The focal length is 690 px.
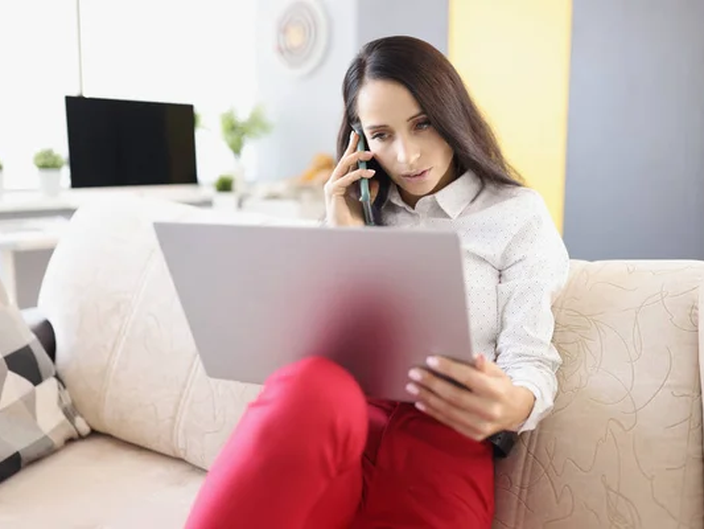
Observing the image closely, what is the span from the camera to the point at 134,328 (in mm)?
1375

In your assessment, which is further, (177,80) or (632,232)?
(177,80)

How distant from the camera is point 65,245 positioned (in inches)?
60.9

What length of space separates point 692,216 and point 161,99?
2.71m

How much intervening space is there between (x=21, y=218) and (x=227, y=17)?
1.88 m

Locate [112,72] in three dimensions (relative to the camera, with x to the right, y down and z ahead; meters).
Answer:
(-1.22, -0.98, 3.53)

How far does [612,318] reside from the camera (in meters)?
1.01

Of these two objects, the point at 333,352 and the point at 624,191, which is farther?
the point at 624,191

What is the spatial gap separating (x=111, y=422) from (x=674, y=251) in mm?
2204

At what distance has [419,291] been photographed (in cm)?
71

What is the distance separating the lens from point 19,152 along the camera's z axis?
10.3 ft

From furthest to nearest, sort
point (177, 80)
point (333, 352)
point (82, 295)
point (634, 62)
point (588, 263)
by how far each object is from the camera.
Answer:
point (177, 80) > point (634, 62) > point (82, 295) > point (588, 263) > point (333, 352)

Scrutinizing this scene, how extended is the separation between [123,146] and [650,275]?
97.8 inches

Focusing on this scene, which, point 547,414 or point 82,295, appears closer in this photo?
point 547,414

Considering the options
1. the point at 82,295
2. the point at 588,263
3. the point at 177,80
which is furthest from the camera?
the point at 177,80

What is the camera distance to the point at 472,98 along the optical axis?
1160 mm

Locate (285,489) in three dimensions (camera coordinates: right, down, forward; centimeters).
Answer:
(-7, 23, 70)

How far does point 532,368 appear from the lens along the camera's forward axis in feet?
3.07

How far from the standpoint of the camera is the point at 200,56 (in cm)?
397

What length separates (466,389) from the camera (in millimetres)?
816

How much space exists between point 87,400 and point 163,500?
0.35 meters

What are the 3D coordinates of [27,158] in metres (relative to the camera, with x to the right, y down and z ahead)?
(-1.49, -0.49, 3.19)

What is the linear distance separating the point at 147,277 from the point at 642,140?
6.88 feet
